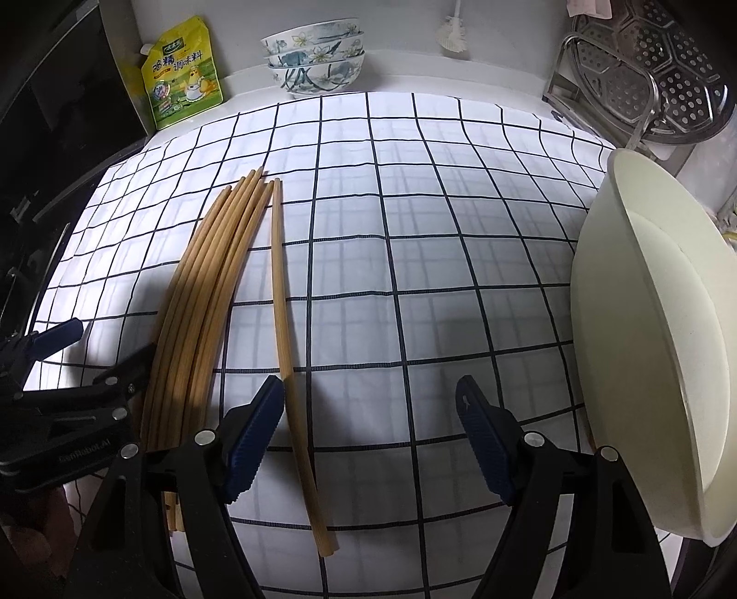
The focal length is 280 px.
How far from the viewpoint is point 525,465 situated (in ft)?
0.209

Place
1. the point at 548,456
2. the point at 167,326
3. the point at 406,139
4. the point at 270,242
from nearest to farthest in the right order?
the point at 548,456, the point at 167,326, the point at 270,242, the point at 406,139

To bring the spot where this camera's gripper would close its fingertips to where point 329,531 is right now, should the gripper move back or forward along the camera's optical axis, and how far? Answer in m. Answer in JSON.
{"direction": "back", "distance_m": 0.029}

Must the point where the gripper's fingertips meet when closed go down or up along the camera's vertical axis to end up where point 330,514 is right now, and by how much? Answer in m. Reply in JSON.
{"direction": "down", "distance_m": 0.054}

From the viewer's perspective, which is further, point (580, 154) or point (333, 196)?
point (580, 154)

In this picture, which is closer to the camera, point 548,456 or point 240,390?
point 548,456

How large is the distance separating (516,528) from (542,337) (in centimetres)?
12.4

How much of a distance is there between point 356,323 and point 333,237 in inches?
2.30

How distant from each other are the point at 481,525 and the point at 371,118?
32.2 centimetres

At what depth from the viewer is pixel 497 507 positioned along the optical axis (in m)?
0.103

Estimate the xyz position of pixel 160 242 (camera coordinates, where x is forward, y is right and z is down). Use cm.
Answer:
(17.3, -16.5, -5.6)

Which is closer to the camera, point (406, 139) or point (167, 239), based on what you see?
point (167, 239)

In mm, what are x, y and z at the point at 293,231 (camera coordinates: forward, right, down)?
(171, -49, -53)

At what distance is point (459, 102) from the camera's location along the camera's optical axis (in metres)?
0.220

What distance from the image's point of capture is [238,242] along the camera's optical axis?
0.166 meters

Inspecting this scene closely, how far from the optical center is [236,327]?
5.65 inches

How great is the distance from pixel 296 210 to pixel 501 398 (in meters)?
0.170

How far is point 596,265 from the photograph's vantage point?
106mm

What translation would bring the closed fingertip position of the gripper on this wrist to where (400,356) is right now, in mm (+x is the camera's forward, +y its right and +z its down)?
(8, 14, -16)

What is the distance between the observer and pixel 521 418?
12.2 cm

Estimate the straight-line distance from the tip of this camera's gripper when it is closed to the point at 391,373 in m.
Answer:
0.013

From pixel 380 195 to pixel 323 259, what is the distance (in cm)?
6.6

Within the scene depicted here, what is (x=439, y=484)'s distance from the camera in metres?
0.110

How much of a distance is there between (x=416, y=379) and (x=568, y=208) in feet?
0.663

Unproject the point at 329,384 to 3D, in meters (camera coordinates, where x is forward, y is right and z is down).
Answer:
(0.131, -0.019, 0.033)

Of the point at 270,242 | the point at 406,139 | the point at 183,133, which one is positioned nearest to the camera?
the point at 270,242

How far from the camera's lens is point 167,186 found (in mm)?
204
